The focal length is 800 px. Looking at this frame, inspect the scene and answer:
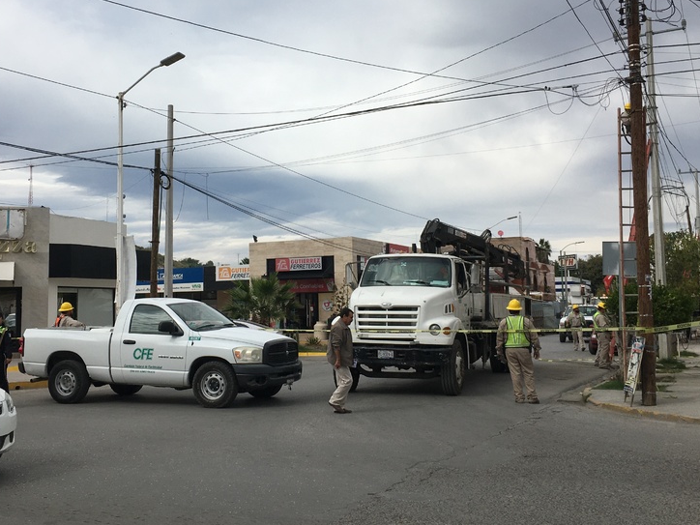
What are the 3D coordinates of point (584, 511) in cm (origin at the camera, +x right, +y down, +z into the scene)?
(194, 207, 690)

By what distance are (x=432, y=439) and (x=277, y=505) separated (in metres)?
3.91

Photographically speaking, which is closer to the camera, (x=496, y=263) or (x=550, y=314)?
(x=496, y=263)

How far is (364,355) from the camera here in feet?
50.9

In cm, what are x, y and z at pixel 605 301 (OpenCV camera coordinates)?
(734, 110, 2360)

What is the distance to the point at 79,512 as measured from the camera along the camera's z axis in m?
6.90

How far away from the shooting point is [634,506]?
23.3 feet

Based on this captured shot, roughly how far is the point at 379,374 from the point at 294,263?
32.1 metres

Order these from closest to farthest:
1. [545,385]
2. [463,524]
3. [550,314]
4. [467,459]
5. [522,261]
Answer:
[463,524]
[467,459]
[545,385]
[522,261]
[550,314]

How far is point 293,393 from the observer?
52.0 ft

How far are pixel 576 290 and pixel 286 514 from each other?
75.2 metres

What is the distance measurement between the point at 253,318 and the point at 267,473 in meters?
22.6

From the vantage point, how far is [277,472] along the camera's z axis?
27.8ft

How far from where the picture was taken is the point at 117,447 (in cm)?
1005

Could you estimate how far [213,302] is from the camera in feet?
168

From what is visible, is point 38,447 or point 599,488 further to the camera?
point 38,447

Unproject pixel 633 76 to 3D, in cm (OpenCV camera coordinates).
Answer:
(500, -328, 1431)

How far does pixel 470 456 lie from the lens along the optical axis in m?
9.46

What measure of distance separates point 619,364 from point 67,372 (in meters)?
15.4

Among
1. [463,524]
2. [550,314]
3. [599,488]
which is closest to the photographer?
[463,524]

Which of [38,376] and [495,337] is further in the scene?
[495,337]

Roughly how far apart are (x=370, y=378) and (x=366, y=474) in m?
11.1

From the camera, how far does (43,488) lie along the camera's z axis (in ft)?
25.6
